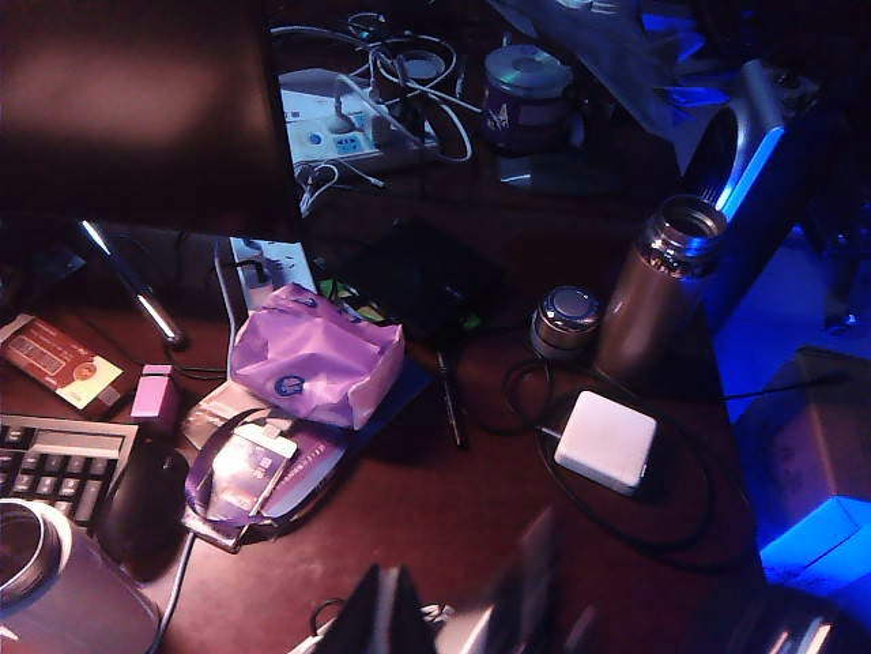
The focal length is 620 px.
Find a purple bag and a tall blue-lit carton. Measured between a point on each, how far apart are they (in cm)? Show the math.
Purple bag: at (313, 360), depth ≈ 55.2 cm
Tall blue-lit carton: at (803, 436), depth ≈ 62.9 cm
Difference in the image plane ≈ 48.7 cm
Depth difference = 62.9 − 55.2 = 7.7 cm
Distance = √(difference in the image plane² + depth difference²) = √(48.7² + 7.7²) = 49.3 cm
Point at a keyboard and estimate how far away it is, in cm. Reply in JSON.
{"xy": [59, 462], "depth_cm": 53.3}
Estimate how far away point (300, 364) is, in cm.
55.5
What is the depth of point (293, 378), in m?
0.562
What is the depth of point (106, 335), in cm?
66.0
